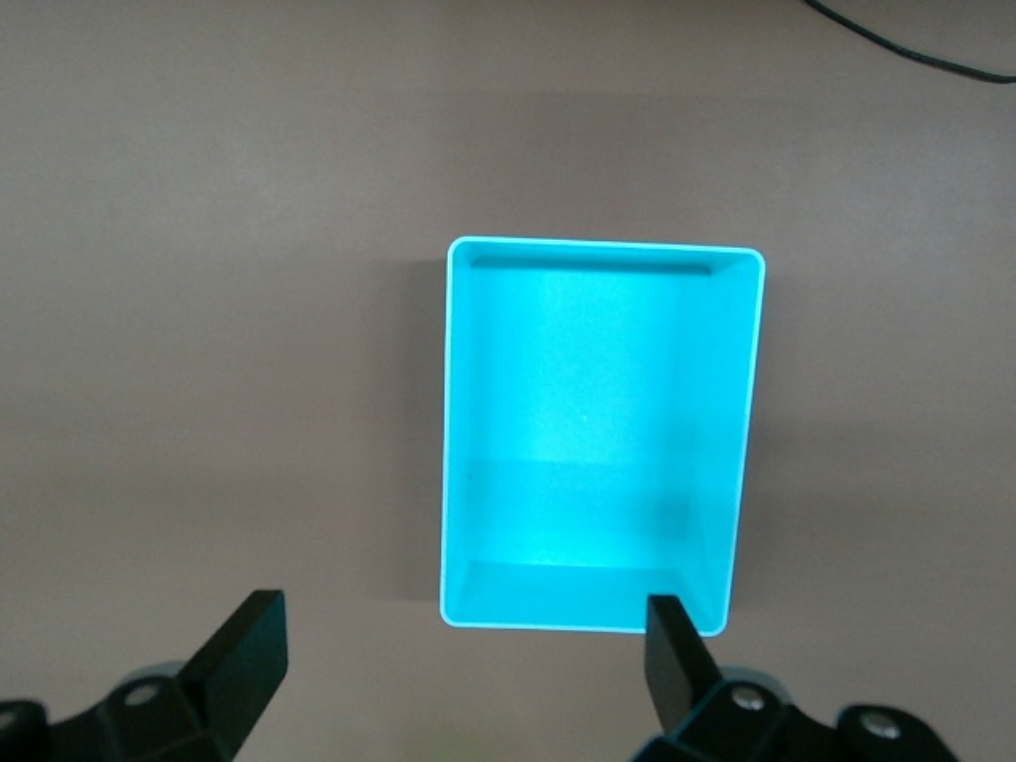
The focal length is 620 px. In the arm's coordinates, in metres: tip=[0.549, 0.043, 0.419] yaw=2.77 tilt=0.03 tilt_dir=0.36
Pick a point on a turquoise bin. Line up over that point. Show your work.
Turquoise bin: at (600, 357)
Where the gripper would land: (507, 386)
Gap right in the picture ≈ 0.086 m
Gap up in the picture ≈ 0.025 m
Picture right, in the arm's axes = (cos(yaw), sin(yaw)) = (cos(2.77), sin(2.77)) = (-0.932, 0.363)
Picture up, in the arm's axes = (-sin(yaw), cos(yaw)) = (-0.363, -0.932)
Move = gap right · picture right + gap up · picture up = 0.086 · (-0.932, 0.363) + 0.025 · (-0.363, -0.932) = (-0.089, 0.008) m
Goal = tip + move = (0.549, 0.043) + (-0.089, 0.008) = (0.460, 0.051) m
Length of the move = √((-0.089)² + 0.008²) = 0.089 m
Already lined up (within 0.02 m)? 0.089 ≥ 0.02, so no
